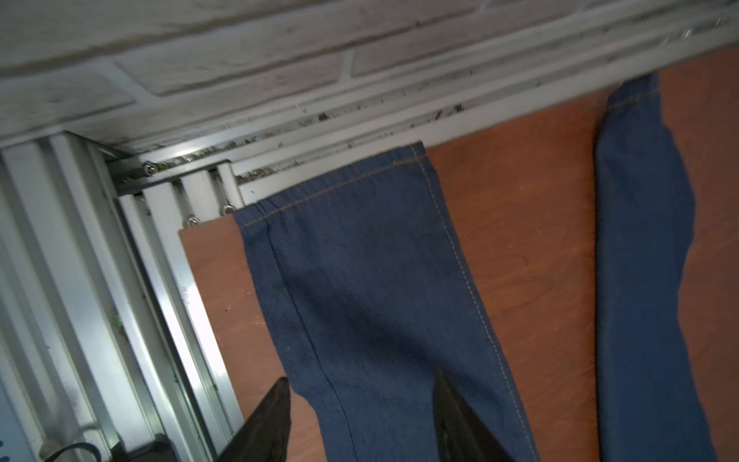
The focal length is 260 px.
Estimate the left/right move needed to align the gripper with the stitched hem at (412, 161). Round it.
4cm right.

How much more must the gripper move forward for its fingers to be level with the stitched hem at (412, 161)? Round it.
17cm.

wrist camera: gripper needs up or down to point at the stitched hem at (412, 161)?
Up.

